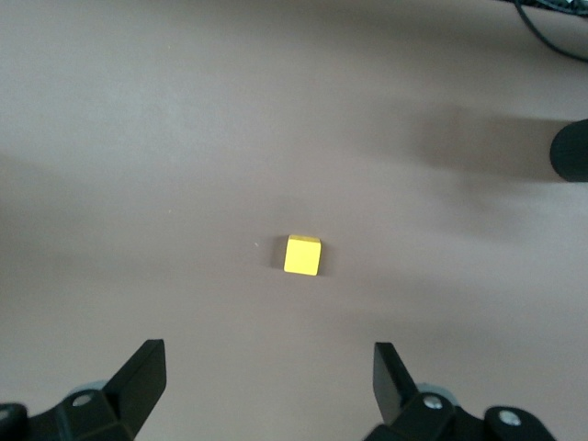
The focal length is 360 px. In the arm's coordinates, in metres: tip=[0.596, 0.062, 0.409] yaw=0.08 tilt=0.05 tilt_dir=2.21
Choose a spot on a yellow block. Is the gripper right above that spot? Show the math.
Yellow block: at (303, 250)
Going straight down, the gripper lands at: (292, 243)
Offset right in the image ~ 0.015 m
Offset up in the image ~ -0.010 m
Image right, in the arm's axes = (cos(yaw), sin(yaw)) = (cos(0.08), sin(0.08)) = (0.997, 0.080)
Image up, in the arm's axes = (-sin(yaw), cos(yaw)) = (-0.080, 0.997)
Move = offset right * image right + offset up * image up = 0.015 * (0.997, 0.080) + (-0.010) * (-0.080, 0.997) = (0.016, -0.009) m
New position = tip + move = (0.596, 0.062) + (0.016, -0.009) = (0.612, 0.053) m
Length of the move = sqrt(0.016**2 + (-0.009)**2) = 0.018 m
Lined up (within 0.02 m)? 0.018 < 0.02, so yes
